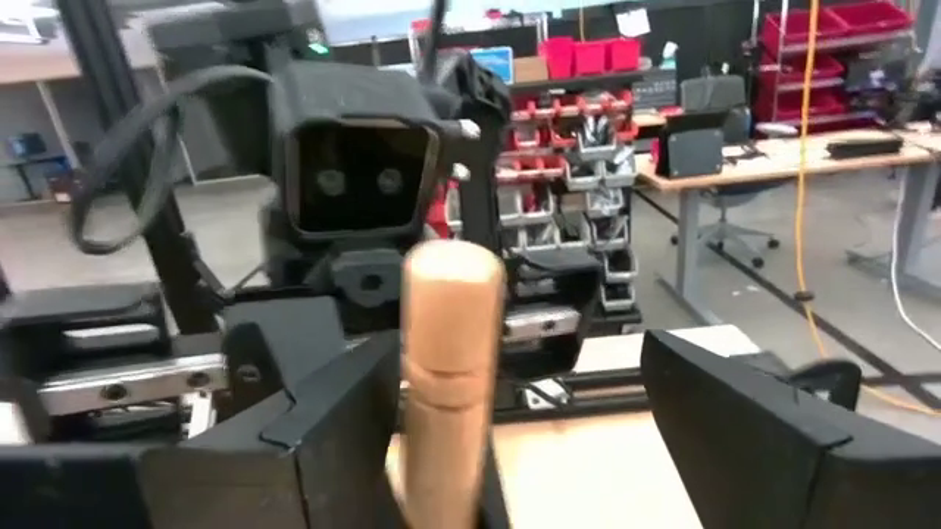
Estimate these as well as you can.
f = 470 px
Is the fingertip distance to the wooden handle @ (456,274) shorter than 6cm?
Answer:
Yes
